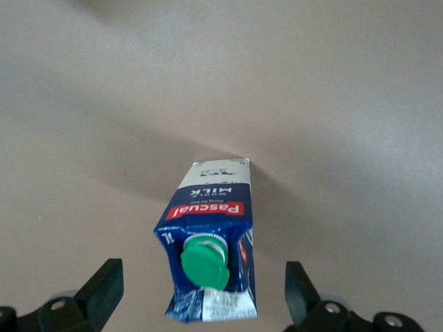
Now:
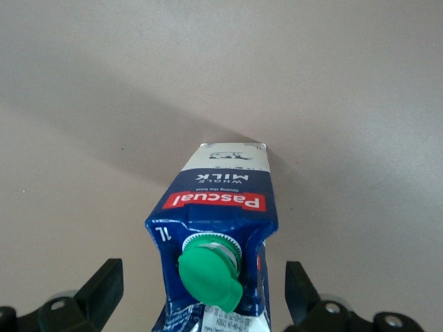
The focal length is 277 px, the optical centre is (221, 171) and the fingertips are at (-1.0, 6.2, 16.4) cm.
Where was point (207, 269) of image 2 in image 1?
[202, 261]
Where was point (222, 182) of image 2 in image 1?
[210, 195]
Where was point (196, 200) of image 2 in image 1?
[191, 211]
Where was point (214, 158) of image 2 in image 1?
[204, 175]
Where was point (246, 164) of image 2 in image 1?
[230, 178]
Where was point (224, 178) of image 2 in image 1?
[212, 192]
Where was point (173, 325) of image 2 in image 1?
[181, 308]
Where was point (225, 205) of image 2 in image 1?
[212, 213]
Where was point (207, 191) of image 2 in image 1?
[199, 203]
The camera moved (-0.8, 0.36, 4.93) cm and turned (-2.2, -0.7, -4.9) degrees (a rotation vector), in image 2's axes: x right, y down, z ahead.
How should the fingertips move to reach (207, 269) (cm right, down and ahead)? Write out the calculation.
In image 1: (202, 261)
Lens distortion: small
With the camera's turn undone = (202, 261) rotated by (2.2, 0.7, 4.9) degrees = (199, 248)
Shift in y = 248 - 269 = -21 px
Pixels from centre = 248 - 171 = 77 px
Depth = (focal length * move down - pixels from centre * move ahead) / shift = (277 * 0.36 - 77 * 4.93) / (-21) = (99.72 - 379.61) / (-21) = -279.89 / (-21) = 13.3 cm
Right of the camera = (x - centre x) * depth / focal length = (207 - 221) * 13.3 / 277 = -0.7 cm
Down from the camera = (y - centre y) * depth / focal length = (269 - 171) * 13.3 / 277 = 4.7 cm
From the fingertips = (right, down, depth) - fingertips = (-0.7, 4.7, 13.3) - (-1.0, 6.2, 16.4) = (0.3, -1.5, -3.1) cm
Would the fingertips close on that exact spot? maybe
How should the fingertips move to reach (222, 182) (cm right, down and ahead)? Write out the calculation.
In image 1: (210, 195)
Lens distortion: small
With the camera's turn undone = (210, 195) rotated by (2.2, 0.7, 4.9) degrees = (212, 183)
Shift in x = 212 - 222 = -10 px
Pixels from centre = 212 - 221 = -9 px
Depth = (focal length * move right - pixels from centre * move ahead) / shift = (277 * (-0.8) - (-9) * 4.93) / (-10) = (-221.6 - (-44.37)) / (-10) = -177.23 / (-10) = 17.7 cm
Right of the camera = (x - centre x) * depth / focal length = (222 - 221) * 17.7 / 277 = 0.1 cm
Down from the camera = (y - centre y) * depth / focal length = (182 - 171) * 17.7 / 277 = 0.7 cm
From the fingertips = (right, down, depth) - fingertips = (0.1, 0.7, 17.7) - (-1.0, 6.2, 16.4) = (1.1, -5.5, 1.3) cm
Would the fingertips close on that exact spot? no
